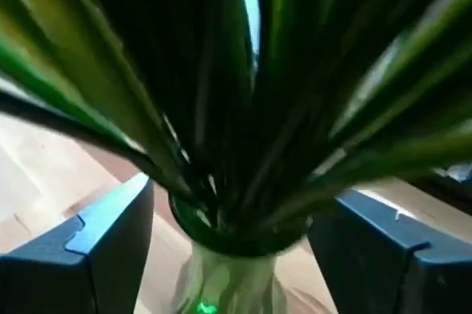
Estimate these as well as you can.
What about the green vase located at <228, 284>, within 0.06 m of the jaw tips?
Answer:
Yes
